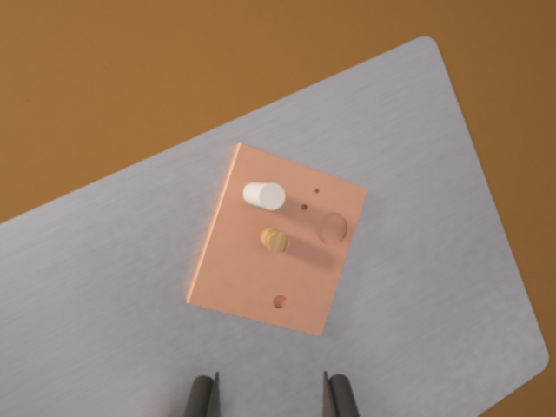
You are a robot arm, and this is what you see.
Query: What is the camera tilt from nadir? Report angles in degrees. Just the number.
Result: 15
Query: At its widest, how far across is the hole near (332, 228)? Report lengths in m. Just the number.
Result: 0.031
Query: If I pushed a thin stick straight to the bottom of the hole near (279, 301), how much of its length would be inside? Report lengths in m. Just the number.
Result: 0.006
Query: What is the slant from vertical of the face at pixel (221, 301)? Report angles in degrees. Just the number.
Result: 90
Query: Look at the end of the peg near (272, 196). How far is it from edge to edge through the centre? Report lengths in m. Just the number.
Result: 0.019
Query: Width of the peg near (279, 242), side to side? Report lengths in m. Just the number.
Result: 0.017
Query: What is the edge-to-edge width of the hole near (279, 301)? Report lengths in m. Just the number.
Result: 0.013
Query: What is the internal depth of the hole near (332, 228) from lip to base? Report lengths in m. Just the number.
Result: 0.003
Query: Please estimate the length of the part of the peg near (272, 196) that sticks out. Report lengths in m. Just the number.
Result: 0.066
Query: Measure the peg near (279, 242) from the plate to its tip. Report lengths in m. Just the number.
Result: 0.030
